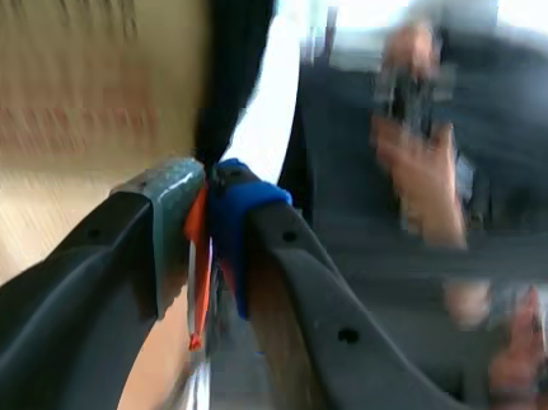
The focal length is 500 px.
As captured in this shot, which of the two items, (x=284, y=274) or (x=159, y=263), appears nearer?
(x=284, y=274)

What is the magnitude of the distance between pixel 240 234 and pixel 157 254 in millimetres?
16

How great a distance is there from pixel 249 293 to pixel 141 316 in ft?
0.07

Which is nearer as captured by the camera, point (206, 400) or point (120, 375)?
point (120, 375)

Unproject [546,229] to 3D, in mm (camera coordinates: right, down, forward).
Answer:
(468, 41, 876)

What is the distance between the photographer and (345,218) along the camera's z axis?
83.9cm

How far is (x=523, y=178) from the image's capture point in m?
0.90

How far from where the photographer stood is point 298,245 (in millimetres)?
81

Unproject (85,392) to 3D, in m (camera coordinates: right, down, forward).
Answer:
(-0.027, 0.027, 0.072)

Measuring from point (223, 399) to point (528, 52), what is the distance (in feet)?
2.60

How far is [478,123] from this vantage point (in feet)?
2.93

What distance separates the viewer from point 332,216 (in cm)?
85.0

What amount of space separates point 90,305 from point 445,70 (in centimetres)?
93.2

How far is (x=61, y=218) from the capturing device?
262mm

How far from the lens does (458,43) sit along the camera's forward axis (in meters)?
0.90

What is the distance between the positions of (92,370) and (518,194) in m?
0.95

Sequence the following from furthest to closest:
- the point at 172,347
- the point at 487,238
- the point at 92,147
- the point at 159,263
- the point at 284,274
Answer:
the point at 487,238 → the point at 172,347 → the point at 92,147 → the point at 159,263 → the point at 284,274

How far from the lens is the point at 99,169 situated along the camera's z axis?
5.57 inches

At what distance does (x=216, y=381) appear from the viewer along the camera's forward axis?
714 millimetres

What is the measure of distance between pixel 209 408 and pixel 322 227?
31.4cm

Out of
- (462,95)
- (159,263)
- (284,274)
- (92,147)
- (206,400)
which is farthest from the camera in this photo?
(462,95)

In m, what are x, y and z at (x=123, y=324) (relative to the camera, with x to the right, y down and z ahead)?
(-0.025, 0.020, 0.084)
